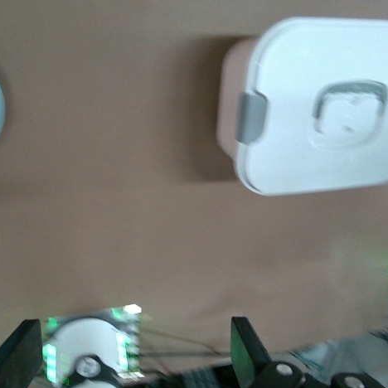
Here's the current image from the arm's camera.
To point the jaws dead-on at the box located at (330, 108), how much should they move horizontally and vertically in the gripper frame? 25.4 centimetres to the right and 17.0 centimetres up in the gripper's own frame.
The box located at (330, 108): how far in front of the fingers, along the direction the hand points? 30.5 centimetres from the fingertips.
